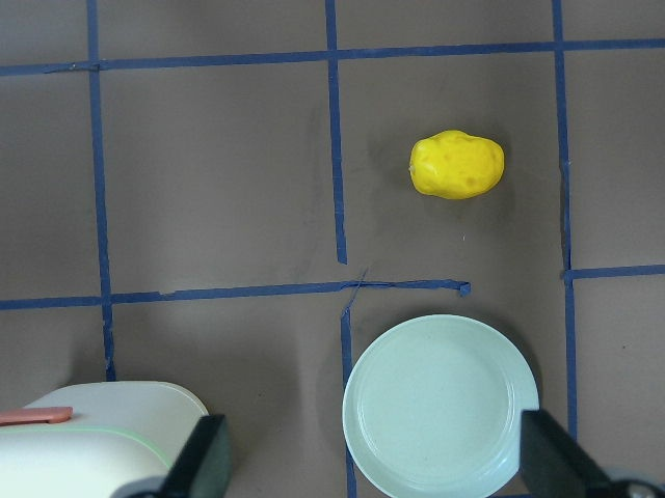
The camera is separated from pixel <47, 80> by 0.48 metres.
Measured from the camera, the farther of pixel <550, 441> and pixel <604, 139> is pixel <604, 139>.
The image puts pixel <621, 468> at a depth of 0.51 metres.
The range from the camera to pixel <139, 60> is 0.49 metres.
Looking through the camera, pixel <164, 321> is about 0.49 metres away.
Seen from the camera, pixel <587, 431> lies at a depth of 0.51 metres.
